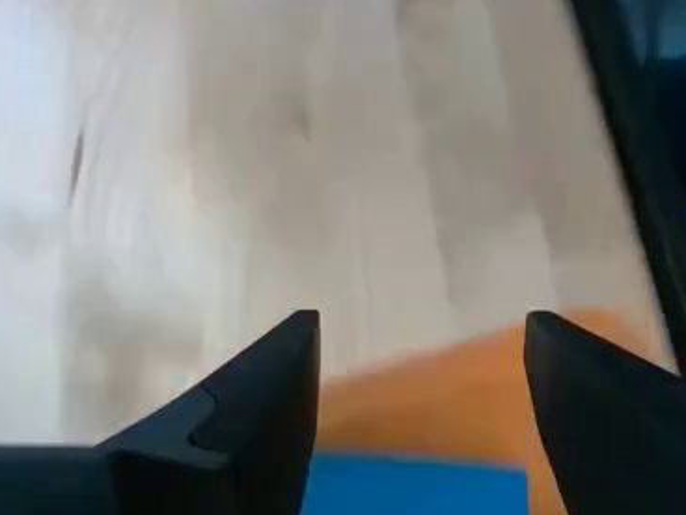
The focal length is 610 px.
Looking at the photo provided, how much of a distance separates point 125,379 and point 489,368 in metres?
0.12

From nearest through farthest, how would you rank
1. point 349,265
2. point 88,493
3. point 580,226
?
point 88,493
point 349,265
point 580,226

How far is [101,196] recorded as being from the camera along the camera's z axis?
8.65 inches

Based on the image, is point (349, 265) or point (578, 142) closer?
point (349, 265)

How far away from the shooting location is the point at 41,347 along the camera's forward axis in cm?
19.9

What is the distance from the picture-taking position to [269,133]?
241 millimetres

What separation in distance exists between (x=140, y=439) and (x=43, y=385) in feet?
0.51

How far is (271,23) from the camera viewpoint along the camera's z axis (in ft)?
0.84

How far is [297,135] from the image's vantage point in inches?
9.55

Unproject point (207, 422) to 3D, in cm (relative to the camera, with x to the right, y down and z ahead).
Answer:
(-1.5, 1.8, 6.6)

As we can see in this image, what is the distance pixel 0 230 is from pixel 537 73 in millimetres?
232

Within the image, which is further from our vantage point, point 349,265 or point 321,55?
point 321,55

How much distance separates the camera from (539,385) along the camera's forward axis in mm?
98

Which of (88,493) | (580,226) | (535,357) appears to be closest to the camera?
(88,493)

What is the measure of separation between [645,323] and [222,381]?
0.703 ft

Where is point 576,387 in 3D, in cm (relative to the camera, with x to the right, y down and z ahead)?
(3.3, 1.8, 8.4)

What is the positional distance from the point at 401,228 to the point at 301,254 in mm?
41

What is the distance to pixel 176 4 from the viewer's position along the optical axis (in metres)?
0.25

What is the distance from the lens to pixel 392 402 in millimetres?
206

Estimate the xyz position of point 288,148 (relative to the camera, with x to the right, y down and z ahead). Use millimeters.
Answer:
(-22, -44, 240)

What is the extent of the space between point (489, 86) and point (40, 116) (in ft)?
0.61

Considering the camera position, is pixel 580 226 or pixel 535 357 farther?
pixel 580 226

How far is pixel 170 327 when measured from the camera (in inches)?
8.15
